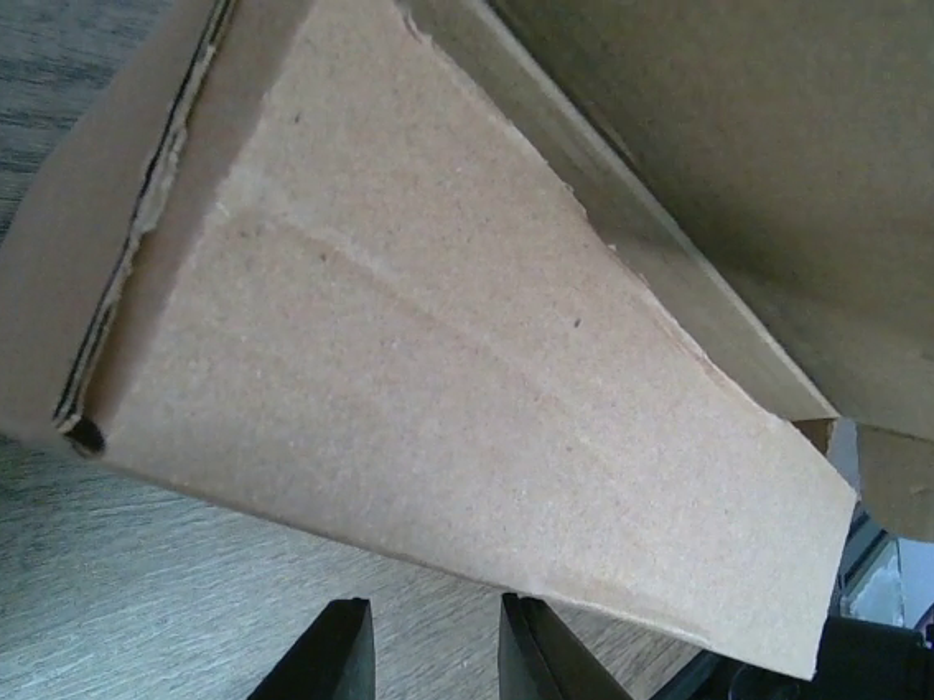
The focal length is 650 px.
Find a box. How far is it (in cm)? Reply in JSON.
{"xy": [297, 289], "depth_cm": 5.8}
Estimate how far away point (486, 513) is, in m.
0.077
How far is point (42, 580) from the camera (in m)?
0.125
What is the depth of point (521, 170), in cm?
7.4
